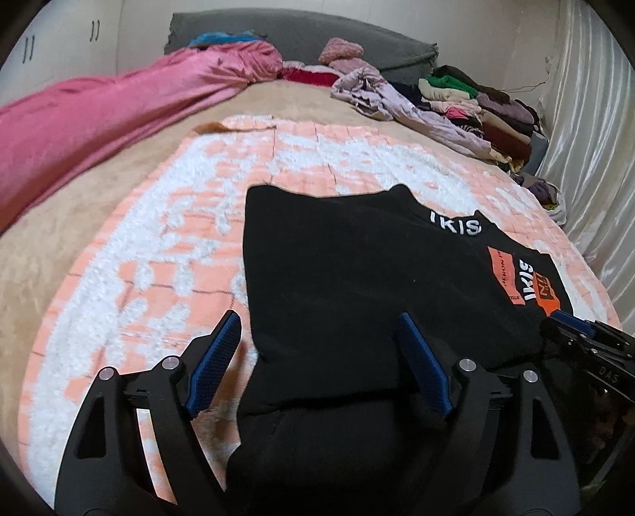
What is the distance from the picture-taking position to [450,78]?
1.190 meters

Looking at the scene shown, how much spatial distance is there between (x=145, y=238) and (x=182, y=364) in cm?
14.7

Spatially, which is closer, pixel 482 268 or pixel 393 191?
pixel 482 268

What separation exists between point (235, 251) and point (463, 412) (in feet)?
0.564

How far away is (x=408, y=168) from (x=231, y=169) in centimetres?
28.6

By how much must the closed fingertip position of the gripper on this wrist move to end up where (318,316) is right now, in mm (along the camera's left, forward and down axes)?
(-1, -3, -1)

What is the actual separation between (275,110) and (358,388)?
653 mm

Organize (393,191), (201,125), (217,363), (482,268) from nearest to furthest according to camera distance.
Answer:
(217,363) → (482,268) → (393,191) → (201,125)

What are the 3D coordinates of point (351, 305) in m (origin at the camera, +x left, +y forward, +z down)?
(-0.019, 0.134, 0.029)

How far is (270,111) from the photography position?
54.9 centimetres

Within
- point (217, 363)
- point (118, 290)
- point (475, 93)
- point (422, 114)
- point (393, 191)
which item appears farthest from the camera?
point (475, 93)

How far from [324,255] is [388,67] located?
1964 mm

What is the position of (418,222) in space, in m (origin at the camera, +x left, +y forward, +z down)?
(-0.101, 0.229, -0.031)

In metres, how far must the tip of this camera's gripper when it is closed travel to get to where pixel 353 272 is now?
0.039

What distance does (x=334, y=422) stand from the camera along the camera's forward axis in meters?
0.098

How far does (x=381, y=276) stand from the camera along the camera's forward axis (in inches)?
6.06

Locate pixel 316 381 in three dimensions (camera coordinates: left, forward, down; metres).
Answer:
(0.000, 0.100, 0.058)

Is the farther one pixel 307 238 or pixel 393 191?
pixel 393 191

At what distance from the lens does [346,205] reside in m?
0.199

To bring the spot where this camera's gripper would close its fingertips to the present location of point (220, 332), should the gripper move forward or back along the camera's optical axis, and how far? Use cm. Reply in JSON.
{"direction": "back", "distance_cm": 3.5}

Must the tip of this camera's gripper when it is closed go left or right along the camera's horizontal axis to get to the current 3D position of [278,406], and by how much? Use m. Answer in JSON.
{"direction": "left", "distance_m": 0.018}

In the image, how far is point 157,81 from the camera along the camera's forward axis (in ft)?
1.190

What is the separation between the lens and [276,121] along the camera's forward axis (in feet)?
1.493

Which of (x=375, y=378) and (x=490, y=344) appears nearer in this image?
(x=375, y=378)

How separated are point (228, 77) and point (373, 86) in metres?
0.563

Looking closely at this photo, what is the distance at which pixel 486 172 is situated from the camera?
1.861 ft

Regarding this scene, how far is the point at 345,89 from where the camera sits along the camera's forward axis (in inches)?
33.84
